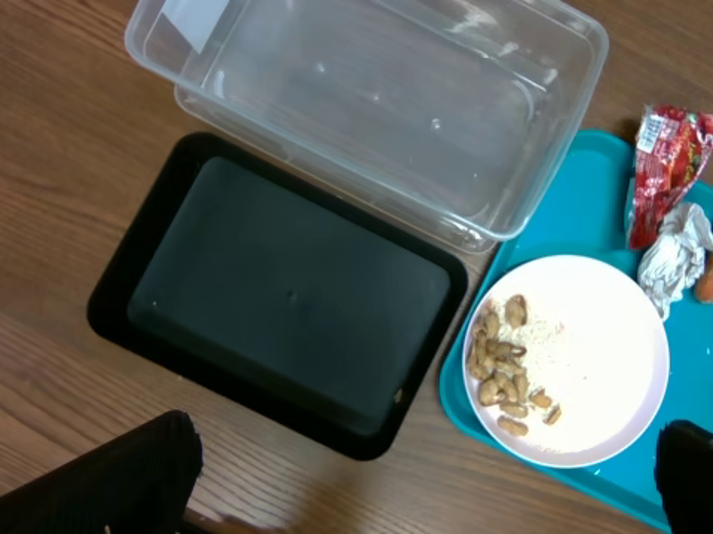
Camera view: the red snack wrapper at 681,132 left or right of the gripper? right
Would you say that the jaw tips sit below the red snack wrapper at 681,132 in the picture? yes
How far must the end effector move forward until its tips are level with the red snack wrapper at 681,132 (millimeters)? roughly 363 millimeters
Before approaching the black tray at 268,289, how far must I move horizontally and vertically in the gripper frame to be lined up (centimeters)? left 14.3 centimeters, down 13.3 centimeters
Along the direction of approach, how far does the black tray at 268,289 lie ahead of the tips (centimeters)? roughly 30.5 centimeters
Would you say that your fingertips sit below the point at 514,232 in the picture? yes
